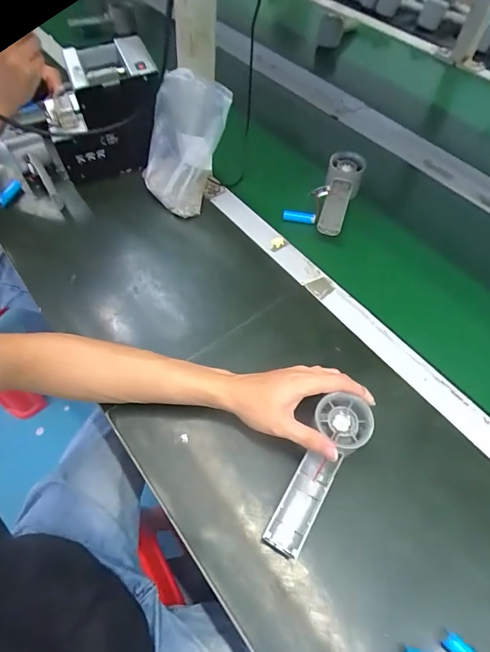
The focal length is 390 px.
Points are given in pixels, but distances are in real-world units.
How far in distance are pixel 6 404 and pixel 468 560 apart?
1160mm

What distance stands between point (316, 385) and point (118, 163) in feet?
1.579

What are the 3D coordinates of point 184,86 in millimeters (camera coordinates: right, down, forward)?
(-78, -309, 501)

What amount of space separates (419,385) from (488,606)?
21.4 centimetres

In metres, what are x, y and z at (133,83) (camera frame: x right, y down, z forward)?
(-0.155, -0.339, 0.542)

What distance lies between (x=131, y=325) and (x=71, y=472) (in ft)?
0.733

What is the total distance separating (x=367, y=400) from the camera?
39.9cm

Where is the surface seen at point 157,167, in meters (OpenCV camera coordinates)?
(-0.136, -0.246, 0.601)

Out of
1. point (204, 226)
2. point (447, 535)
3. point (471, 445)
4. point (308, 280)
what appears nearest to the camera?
point (447, 535)

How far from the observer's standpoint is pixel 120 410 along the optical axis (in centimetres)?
44.1

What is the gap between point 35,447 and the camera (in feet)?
3.641

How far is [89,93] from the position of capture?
21.24 inches

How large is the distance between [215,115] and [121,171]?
0.699 ft

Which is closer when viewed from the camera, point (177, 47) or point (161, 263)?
point (177, 47)

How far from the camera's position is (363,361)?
0.478 metres

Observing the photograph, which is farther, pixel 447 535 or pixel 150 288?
pixel 150 288

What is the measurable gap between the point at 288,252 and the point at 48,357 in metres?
0.342

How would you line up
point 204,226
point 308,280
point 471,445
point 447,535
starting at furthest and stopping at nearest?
point 204,226 > point 308,280 > point 471,445 > point 447,535

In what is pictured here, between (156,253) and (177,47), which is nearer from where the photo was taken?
(177,47)

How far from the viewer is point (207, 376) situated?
0.418 metres

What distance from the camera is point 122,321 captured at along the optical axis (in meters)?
0.551

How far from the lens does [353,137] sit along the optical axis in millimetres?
760

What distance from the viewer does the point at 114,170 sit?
63.2 cm
